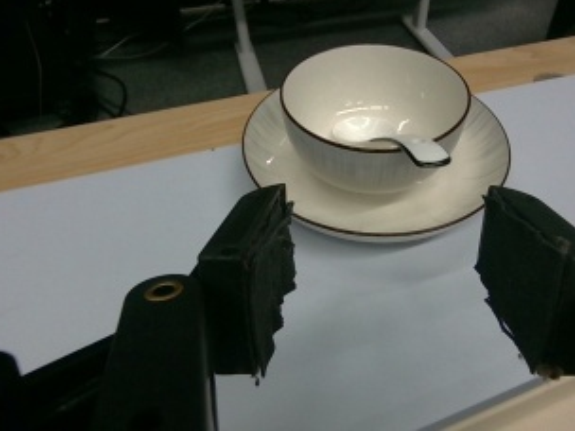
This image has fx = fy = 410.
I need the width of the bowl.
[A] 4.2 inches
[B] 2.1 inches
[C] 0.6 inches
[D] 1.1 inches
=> [A]
